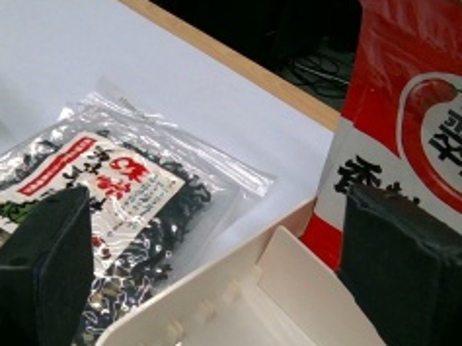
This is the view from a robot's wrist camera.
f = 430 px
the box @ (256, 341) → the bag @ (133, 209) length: 0.120 m
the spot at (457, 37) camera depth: 0.178 m
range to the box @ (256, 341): 0.265 m
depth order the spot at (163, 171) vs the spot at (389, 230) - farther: The spot at (163, 171)
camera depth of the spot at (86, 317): 0.232 m
